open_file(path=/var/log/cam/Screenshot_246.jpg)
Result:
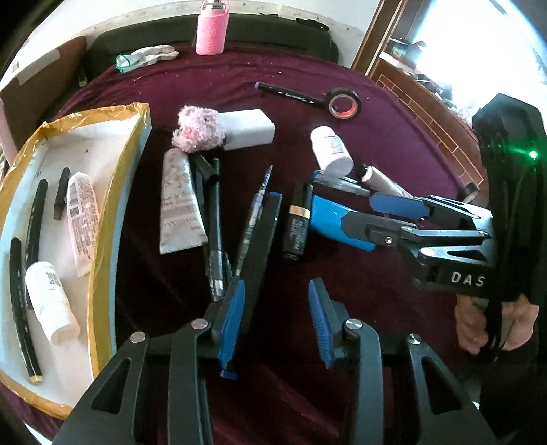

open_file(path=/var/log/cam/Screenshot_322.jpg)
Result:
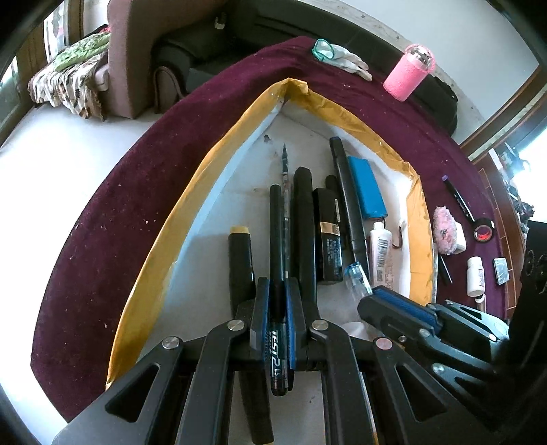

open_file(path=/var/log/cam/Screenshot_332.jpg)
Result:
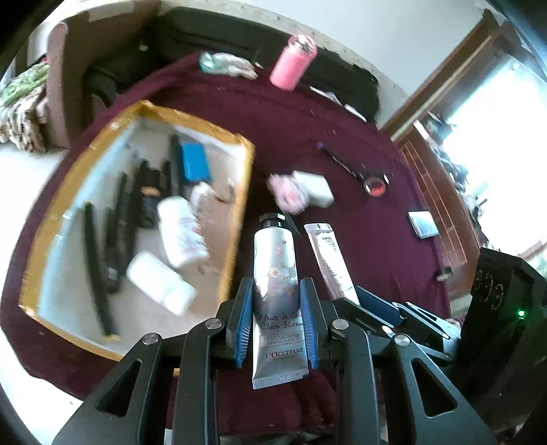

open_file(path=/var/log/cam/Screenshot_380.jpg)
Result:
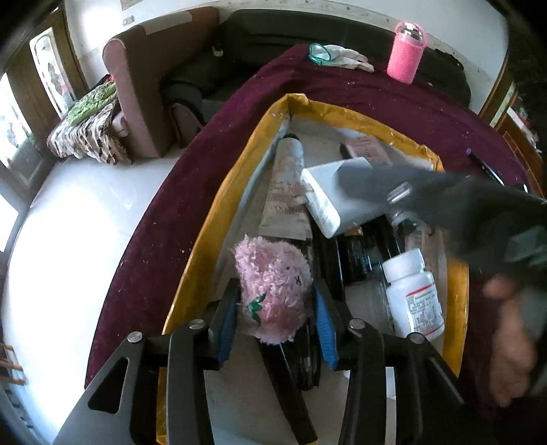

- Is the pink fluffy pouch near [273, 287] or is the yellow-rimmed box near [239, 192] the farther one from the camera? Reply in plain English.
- The yellow-rimmed box is further.
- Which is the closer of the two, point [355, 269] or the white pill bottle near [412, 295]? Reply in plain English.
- Closer: the white pill bottle near [412, 295]
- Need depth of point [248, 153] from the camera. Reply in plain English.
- Estimated at 13.5 centimetres.
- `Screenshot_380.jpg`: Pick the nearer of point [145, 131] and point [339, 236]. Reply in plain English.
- Point [339, 236] is nearer.
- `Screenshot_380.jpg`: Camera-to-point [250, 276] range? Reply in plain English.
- Close to 10.3 centimetres.
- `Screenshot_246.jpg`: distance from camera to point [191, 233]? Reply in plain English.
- Point [191, 233] sits about 14.6 centimetres away.
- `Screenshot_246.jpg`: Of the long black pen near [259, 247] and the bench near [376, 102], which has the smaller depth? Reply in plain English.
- The long black pen is in front.
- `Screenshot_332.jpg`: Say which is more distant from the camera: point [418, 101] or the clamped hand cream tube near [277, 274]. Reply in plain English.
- Point [418, 101] is further.
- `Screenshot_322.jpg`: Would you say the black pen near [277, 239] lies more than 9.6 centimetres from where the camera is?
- yes
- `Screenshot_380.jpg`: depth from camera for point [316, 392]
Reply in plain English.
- 10.6 centimetres.
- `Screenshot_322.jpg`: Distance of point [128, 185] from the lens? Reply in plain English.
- Depth: 12.2 centimetres.
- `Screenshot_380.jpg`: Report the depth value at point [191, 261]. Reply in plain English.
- I'd estimate 9.7 centimetres.
